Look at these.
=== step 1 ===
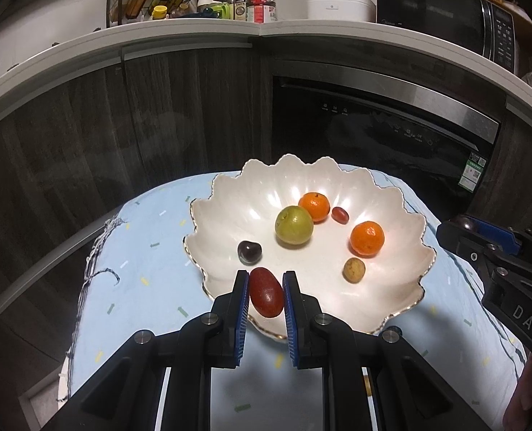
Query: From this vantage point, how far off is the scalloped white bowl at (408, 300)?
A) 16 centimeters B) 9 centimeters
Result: A
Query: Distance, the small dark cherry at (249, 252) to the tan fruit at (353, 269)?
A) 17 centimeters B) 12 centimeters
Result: B
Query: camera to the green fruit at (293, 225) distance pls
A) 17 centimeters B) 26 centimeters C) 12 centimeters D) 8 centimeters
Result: B
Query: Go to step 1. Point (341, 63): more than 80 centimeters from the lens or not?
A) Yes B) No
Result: B
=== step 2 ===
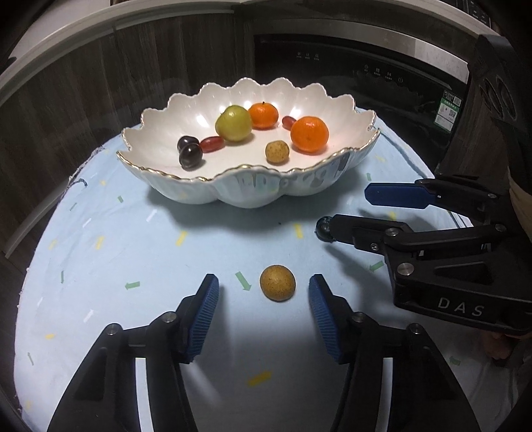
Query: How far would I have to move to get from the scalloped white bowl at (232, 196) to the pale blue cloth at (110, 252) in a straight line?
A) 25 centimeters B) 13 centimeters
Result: B
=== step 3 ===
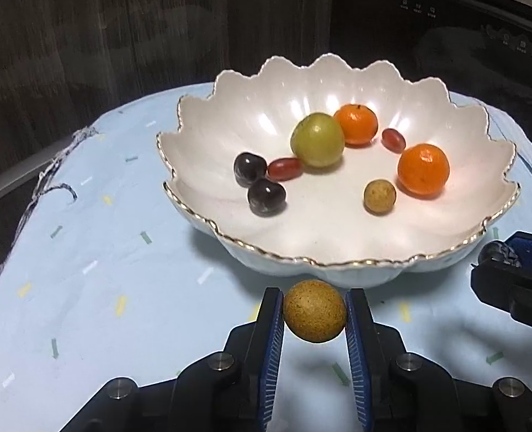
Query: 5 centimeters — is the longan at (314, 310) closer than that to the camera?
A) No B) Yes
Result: A
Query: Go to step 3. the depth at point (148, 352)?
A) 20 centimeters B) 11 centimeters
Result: A
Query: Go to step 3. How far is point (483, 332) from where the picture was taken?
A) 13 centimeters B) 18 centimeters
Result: B
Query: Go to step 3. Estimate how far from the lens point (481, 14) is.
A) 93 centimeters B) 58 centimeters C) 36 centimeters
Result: C
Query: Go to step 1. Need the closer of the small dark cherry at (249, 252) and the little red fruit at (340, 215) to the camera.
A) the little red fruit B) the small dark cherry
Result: B
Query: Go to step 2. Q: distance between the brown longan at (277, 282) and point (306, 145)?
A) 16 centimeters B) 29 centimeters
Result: A
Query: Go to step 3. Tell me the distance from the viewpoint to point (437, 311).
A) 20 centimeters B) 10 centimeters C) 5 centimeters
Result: A
